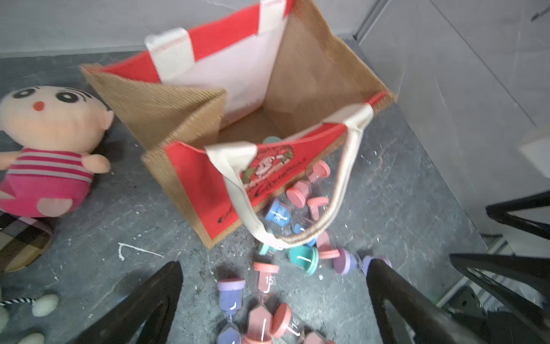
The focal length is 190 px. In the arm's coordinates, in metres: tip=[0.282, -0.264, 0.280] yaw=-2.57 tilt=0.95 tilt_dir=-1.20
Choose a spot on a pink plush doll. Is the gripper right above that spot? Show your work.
Pink plush doll: pixel (54, 119)
Spot straight below the gripper: (232, 267)
Error right in the image ≈ -0.258 m
Error up in the image ≈ 0.166 m
Image right, in the arm's axes = (cos(yaw), sin(yaw)) = (cos(-2.57), sin(-2.57)) = (-0.841, -0.541)
Image up, in the arm's axes = (-sin(yaw), cos(yaw)) = (0.541, -0.841)
Move = error right * image right + error up * image up = -0.258 * (-0.841, -0.541) + 0.166 * (0.541, -0.841) = (0.307, 0.000) m
Target = tip + move = (0.282, -0.264) + (0.307, 0.000) = (0.589, -0.264) m
Distance to move = sqrt(0.307^2 + 0.000^2) = 0.307 m
Lined up (within 0.02 m)? 0.307 >= 0.02, so no
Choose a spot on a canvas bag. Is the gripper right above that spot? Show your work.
Canvas bag: pixel (256, 75)
Spot straight below the gripper: (232, 267)
Error right in the image ≈ 0.003 m
Error up in the image ≈ 0.265 m
Image right, in the arm's axes = (cos(yaw), sin(yaw)) = (cos(-2.57), sin(-2.57)) = (-0.841, -0.541)
Image up, in the arm's axes = (-sin(yaw), cos(yaw)) = (0.541, -0.841)
Move = error right * image right + error up * image up = 0.003 * (-0.841, -0.541) + 0.265 * (0.541, -0.841) = (0.141, -0.224) m
Target = tip + move = (0.282, -0.264) + (0.141, -0.224) = (0.423, -0.488) m
Distance to move = sqrt(0.141^2 + (-0.224)^2) = 0.265 m
Lined up (within 0.02 m)? 0.265 >= 0.02, so no
